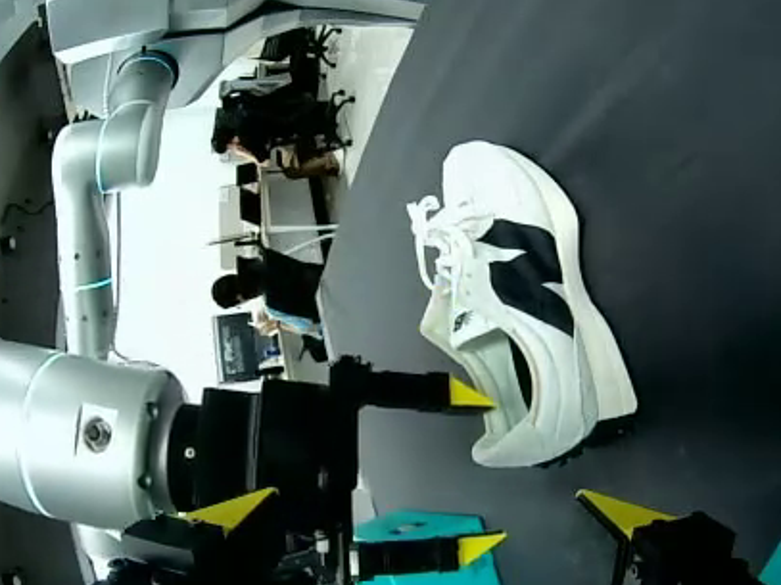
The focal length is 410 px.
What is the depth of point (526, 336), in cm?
26.0
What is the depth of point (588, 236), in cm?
29.2
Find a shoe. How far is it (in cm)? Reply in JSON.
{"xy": [517, 325], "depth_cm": 26.3}
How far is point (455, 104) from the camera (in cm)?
41.9
